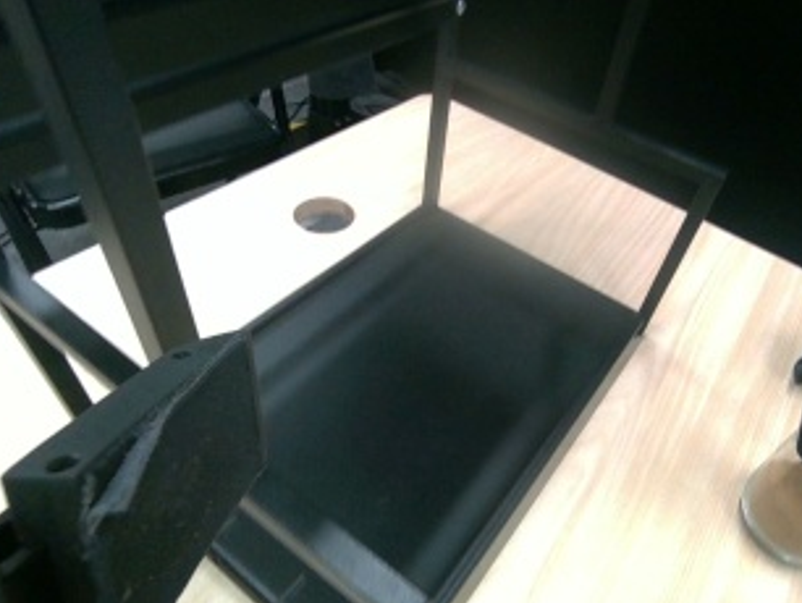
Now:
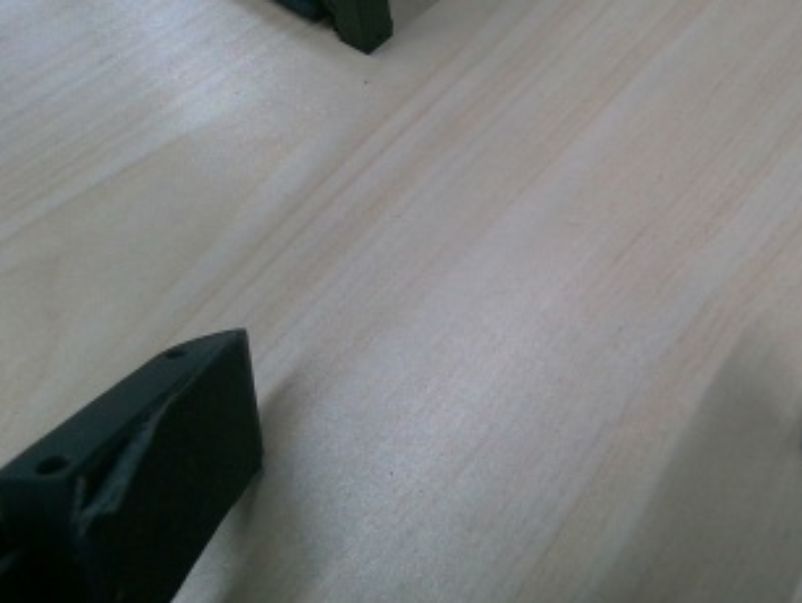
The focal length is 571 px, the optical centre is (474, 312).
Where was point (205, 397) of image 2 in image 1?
on the gripper
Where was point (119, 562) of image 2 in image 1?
on the gripper
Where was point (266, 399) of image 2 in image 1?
out of view
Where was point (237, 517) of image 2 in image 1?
out of view
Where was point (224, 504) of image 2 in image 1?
on the gripper
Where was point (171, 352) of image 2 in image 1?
on the gripper
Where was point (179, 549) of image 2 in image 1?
on the gripper
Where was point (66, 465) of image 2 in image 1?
on the gripper
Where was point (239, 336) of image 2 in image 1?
on the gripper
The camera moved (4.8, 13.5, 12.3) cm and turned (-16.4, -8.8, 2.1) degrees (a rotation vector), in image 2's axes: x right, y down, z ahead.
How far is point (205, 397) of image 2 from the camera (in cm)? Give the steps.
Same point in image 1: it moves with the camera, so can't triangulate
Depth by eye ≈ 7.9 cm
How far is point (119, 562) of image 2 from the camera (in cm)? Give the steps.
Same point in image 1: it moves with the camera, so can't triangulate
Depth by eye ≈ 6.2 cm
